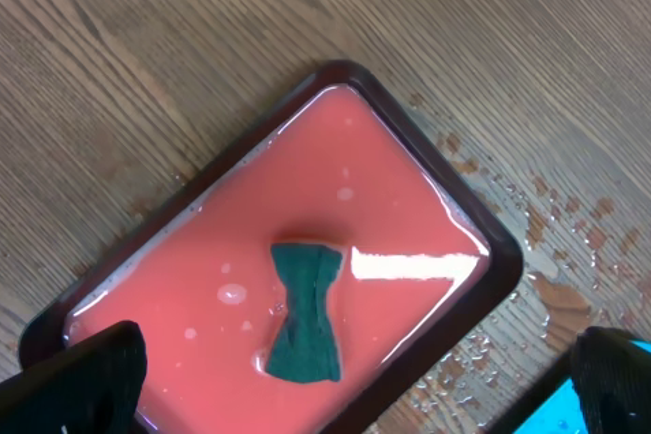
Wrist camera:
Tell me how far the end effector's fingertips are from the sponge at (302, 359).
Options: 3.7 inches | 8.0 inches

8.0 inches

